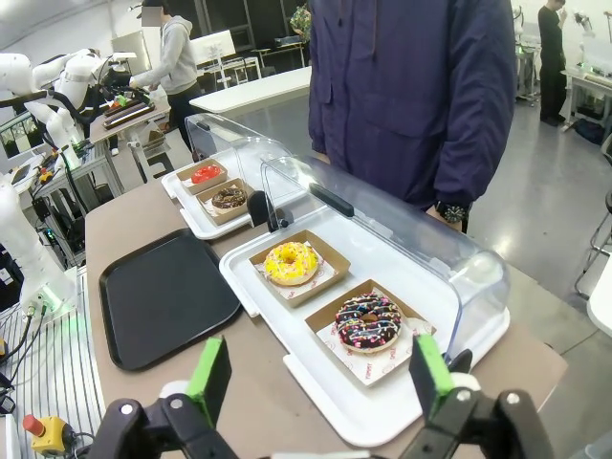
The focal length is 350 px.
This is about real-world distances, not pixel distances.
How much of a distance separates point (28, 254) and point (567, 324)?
1975 millimetres

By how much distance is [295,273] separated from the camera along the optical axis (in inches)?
22.53

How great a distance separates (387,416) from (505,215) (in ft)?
6.58

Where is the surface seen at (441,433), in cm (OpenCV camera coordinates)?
(3.7, 5.5, 8.0)

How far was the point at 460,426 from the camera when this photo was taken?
81 millimetres

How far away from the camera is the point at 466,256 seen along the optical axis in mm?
343

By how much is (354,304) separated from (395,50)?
43.2 cm

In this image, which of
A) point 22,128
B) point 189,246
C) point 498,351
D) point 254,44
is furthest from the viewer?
point 254,44

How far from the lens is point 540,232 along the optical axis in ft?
5.81

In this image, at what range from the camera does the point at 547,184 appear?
7.043 ft

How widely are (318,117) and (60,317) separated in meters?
0.91

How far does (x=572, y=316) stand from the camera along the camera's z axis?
1191 millimetres

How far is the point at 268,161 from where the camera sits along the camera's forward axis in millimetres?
592

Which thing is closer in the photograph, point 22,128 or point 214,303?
point 214,303

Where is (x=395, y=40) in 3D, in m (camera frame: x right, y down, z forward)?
(0.154, -0.339, 0.516)

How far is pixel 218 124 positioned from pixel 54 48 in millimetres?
4862

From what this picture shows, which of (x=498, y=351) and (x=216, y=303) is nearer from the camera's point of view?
(x=498, y=351)

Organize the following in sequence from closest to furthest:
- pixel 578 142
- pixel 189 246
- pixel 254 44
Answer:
pixel 189 246
pixel 578 142
pixel 254 44

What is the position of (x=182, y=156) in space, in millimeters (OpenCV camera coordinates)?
(-1119, -724, 2910)

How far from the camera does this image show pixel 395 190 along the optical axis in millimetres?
687

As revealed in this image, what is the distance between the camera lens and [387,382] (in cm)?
41.6

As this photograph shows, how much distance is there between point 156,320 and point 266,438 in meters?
0.31

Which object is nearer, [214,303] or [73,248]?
[214,303]
